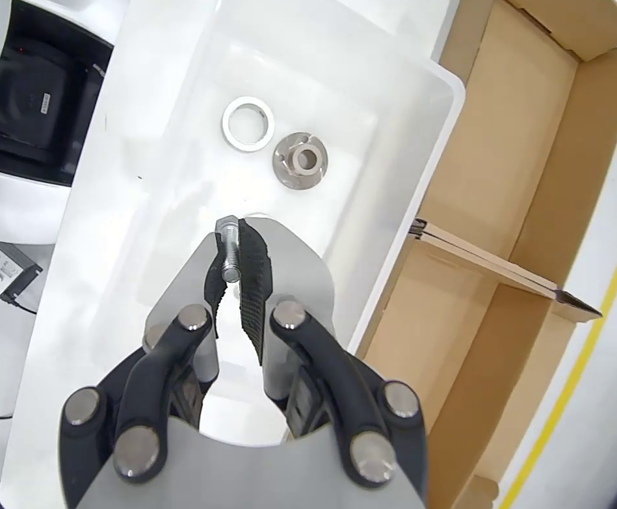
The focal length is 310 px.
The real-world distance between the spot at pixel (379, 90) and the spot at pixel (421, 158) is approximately 11.1 centimeters.
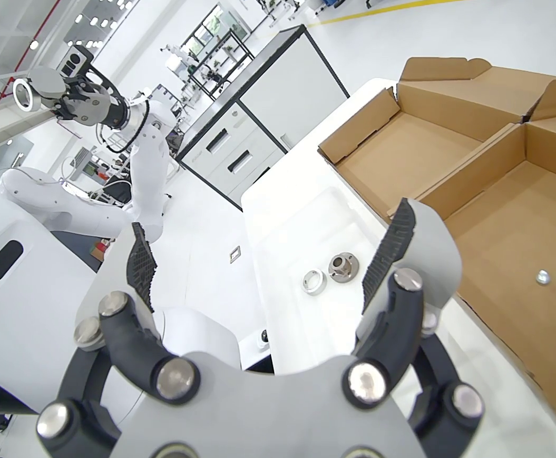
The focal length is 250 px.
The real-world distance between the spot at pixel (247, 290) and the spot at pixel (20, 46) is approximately 654.4 centimeters.
